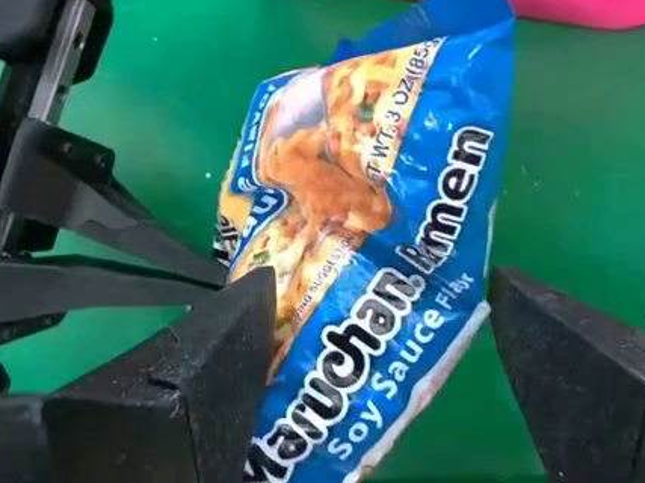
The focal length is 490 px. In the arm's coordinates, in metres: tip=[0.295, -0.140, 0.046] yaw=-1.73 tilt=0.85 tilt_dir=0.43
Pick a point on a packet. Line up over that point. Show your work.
Packet: at (358, 193)
Going straight down, the gripper lands at: (394, 295)
Error right in the image ~ -0.005 m
Error up in the image ~ 0.023 m
Image right, in the arm's axes = (cos(yaw), sin(yaw)) = (cos(-1.73), sin(-1.73)) = (-0.159, -0.987)
Image up, in the arm's axes = (-sin(yaw), cos(yaw)) = (0.987, -0.159)
Move = error right * image right + error up * image up = -0.005 * (-0.159, -0.987) + 0.023 * (0.987, -0.159) = (0.023, 0.001) m
Goal = tip + move = (0.295, -0.140) + (0.023, 0.001) = (0.318, -0.139) m
Distance to move = sqrt(0.023**2 + 0.001**2) = 0.023 m
Lined up before moving (within 0.02 m)? 0.023 >= 0.02, so no
